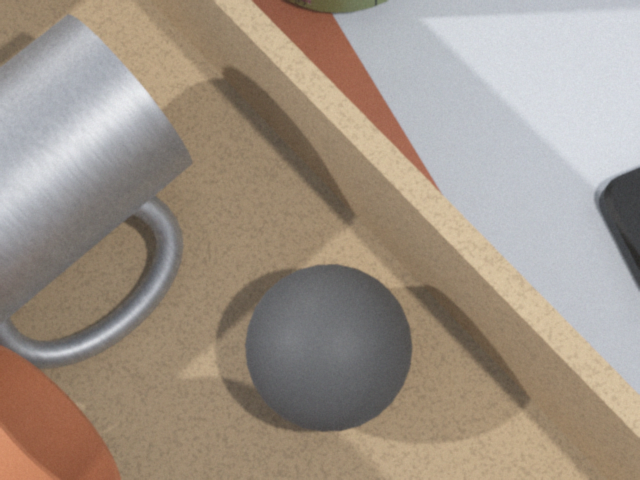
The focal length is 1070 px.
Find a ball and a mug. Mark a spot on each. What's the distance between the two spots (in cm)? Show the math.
Ball: at (328, 347), depth: about 33.6 cm
Mug: at (79, 181), depth: about 33.7 cm
Gap across the image: about 9.4 cm
Depth gap = 33.7 - 33.6 = 0.1 cm
Straight-line distance = sqrt(gap across the image^2 + depth gap^2) = sqrt(9.4^2 + 0.1^2) = 9.4 cm
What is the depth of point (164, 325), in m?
0.395
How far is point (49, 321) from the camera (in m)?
0.396
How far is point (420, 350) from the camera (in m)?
0.392
